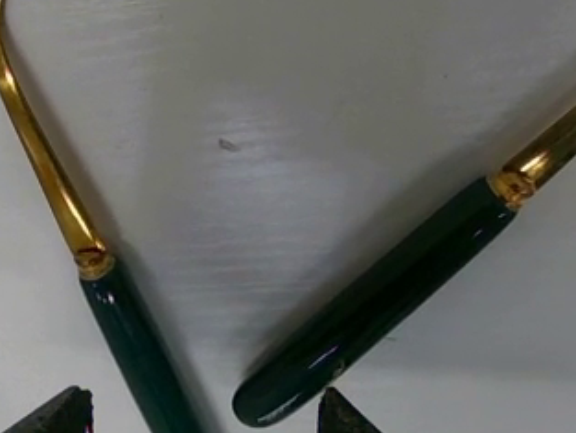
Input: After turning this image 90 degrees to the left, is the green handle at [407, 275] in the bottom or top half? Return JSON.
Output: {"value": "top"}
Input: To move the green handle closer to the middle of the picture, which way would it have to go, left or right? Return JSON.
Output: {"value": "left"}
